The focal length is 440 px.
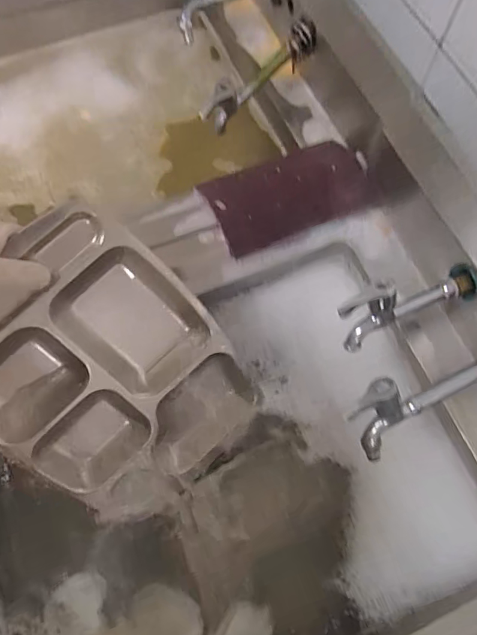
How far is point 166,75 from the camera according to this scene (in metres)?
0.822

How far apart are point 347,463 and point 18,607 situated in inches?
16.94

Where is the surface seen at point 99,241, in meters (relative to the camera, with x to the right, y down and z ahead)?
(-0.140, -0.077, 0.449)

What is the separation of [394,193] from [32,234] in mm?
463

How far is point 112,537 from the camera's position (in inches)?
21.66

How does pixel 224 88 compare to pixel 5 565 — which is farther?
pixel 224 88

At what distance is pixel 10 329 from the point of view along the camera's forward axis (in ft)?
1.458

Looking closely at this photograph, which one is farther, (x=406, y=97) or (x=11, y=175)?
(x=11, y=175)

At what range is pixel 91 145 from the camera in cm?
75.0

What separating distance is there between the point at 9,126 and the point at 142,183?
10.59 inches

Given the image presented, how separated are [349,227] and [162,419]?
14.50 inches

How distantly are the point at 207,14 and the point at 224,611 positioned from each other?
1007 millimetres

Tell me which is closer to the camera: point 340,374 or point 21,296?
point 21,296

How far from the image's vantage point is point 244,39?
780 millimetres

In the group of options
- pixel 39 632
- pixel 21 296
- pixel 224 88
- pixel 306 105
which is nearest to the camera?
pixel 21 296

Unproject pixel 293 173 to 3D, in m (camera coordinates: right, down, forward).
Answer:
(0.081, -0.210, 0.644)

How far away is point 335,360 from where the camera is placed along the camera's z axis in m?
0.618

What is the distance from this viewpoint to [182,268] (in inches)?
23.24

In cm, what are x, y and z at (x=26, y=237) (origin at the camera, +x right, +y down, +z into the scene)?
(-20.3, -7.6, 42.6)

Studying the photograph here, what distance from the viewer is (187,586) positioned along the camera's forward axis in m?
0.548

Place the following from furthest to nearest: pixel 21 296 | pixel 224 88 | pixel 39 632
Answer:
pixel 224 88 → pixel 39 632 → pixel 21 296

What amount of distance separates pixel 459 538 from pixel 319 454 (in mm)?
187

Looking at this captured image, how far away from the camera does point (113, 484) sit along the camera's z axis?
1.761 feet
